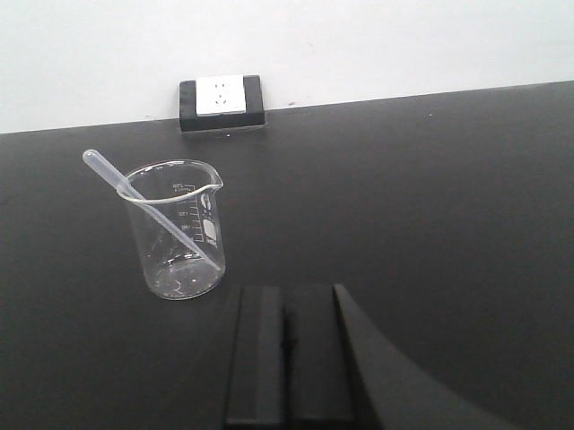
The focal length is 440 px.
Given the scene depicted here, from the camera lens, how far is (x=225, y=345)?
0.089m

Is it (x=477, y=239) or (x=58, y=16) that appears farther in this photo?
(x=58, y=16)

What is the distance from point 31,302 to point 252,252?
19.9 cm

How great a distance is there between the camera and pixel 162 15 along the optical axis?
0.774 meters

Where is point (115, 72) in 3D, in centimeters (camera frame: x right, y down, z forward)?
(-31.3, -23.8, 81.1)

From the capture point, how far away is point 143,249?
35.2cm

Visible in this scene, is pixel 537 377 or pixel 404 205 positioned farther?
pixel 404 205

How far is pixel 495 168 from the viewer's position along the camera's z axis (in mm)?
568

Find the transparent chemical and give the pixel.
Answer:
[176,227]

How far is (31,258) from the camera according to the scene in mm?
453

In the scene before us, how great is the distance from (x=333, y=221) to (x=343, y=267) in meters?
0.084

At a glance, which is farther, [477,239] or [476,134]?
[476,134]

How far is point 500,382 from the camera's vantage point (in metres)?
0.290

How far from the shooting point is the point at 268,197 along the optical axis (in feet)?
1.772

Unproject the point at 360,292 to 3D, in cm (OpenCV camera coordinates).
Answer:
(6.3, 7.7, 37.5)

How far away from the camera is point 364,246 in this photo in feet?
1.425

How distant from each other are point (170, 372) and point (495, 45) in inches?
32.95

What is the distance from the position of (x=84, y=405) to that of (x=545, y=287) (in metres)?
0.361
